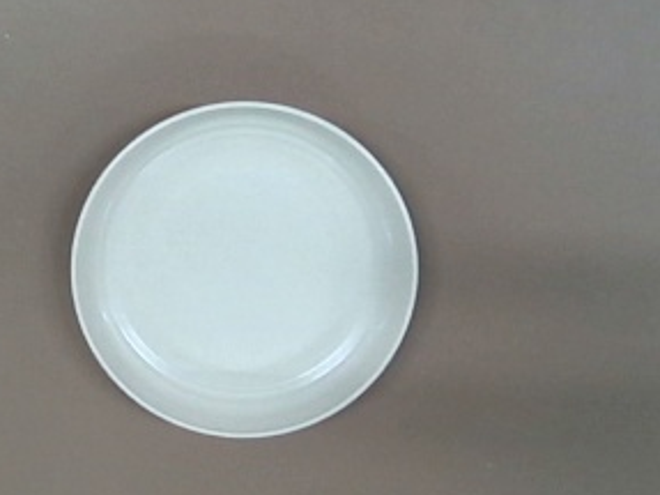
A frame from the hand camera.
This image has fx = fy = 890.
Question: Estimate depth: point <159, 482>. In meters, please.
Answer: Maybe 0.557 meters.

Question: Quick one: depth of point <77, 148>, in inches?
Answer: Approximately 19.9 inches.

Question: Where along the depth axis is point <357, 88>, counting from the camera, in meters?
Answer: The depth is 0.515 meters.

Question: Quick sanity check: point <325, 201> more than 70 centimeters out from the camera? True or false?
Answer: false

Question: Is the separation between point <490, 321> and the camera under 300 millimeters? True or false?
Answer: false

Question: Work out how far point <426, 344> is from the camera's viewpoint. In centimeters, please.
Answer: About 55.2 centimeters from the camera.

